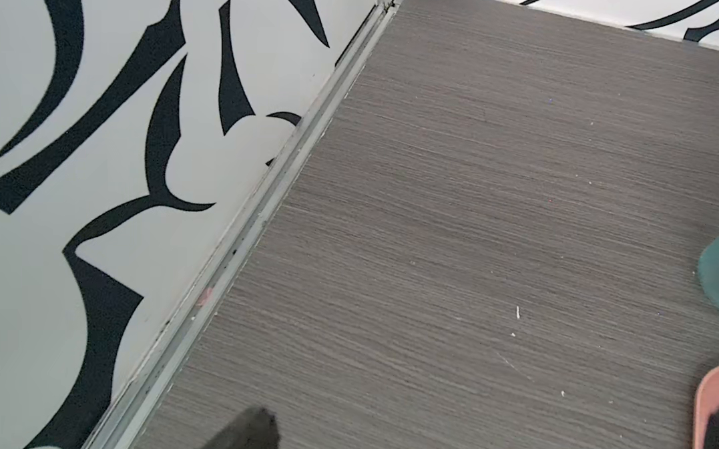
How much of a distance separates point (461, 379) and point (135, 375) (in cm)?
29.3

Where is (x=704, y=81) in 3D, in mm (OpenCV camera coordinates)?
(395, -153, 423)

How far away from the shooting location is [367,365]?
1.250 ft

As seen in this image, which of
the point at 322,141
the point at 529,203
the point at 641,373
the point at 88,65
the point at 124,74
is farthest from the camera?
the point at 322,141

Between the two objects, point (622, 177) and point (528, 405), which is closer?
point (528, 405)

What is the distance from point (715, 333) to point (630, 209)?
0.123 meters

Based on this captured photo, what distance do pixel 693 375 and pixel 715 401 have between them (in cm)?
2.2

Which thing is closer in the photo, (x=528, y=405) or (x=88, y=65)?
(x=528, y=405)

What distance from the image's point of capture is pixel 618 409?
12.36 inches

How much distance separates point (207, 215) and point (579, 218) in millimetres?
366

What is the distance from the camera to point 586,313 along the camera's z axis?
350 mm

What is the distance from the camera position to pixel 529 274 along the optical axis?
1.238 feet

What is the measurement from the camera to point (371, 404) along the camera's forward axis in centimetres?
36.6

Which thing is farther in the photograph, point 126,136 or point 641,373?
point 126,136

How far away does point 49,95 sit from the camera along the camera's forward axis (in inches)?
13.65

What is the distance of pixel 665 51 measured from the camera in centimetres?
45.5

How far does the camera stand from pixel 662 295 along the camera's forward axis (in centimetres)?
33.8

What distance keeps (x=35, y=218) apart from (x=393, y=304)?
24.8cm

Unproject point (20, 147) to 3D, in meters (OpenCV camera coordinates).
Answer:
(-0.200, -0.048, 0.344)

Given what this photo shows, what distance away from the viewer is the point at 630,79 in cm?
44.7

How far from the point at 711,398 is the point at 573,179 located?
0.690 ft

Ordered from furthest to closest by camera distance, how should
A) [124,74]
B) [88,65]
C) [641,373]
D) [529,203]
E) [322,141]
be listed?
[322,141] > [529,203] > [124,74] > [88,65] > [641,373]

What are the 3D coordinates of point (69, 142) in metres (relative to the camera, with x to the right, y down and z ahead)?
(-0.187, -0.055, 0.369)
